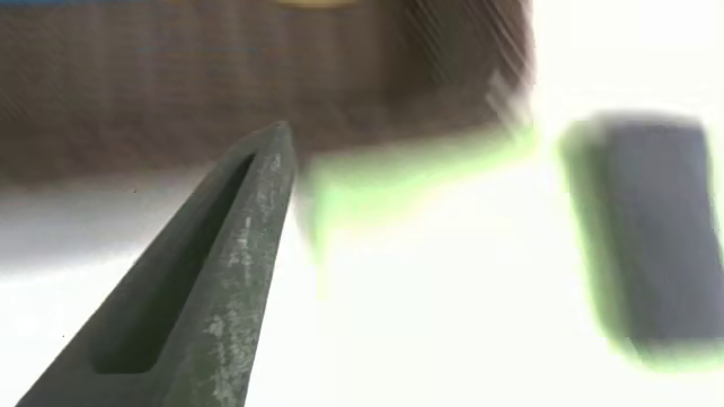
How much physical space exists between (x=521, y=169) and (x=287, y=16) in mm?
142

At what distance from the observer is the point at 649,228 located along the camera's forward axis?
319 mm

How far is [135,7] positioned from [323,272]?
15.9 centimetres

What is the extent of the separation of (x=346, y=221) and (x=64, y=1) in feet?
0.565

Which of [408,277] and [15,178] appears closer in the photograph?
[15,178]

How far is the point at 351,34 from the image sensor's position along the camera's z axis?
0.377m

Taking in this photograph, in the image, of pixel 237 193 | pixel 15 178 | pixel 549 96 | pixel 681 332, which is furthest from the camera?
pixel 549 96

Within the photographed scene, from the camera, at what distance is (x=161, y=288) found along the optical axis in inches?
3.57

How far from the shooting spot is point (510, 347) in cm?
35.0

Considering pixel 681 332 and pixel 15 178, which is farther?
pixel 681 332

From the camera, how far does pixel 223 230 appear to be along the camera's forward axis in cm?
9.9

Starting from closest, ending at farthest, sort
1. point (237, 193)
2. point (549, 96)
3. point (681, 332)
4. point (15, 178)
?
point (237, 193) → point (15, 178) → point (681, 332) → point (549, 96)

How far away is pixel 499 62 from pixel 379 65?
0.107 m

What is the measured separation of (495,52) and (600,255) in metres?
0.135

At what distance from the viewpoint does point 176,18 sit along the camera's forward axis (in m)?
0.376

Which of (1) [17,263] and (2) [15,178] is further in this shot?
(1) [17,263]

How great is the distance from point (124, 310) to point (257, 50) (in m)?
0.301

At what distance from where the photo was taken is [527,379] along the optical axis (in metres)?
0.347

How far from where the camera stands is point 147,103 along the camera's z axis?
367mm

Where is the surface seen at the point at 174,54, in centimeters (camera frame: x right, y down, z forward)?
(-8.9, -7.3, 37.2)

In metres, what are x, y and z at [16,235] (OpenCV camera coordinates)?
(-0.152, 0.014, 0.361)

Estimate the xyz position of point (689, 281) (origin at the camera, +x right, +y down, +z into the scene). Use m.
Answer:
(0.149, 0.036, 0.313)

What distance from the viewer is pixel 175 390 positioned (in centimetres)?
7.8
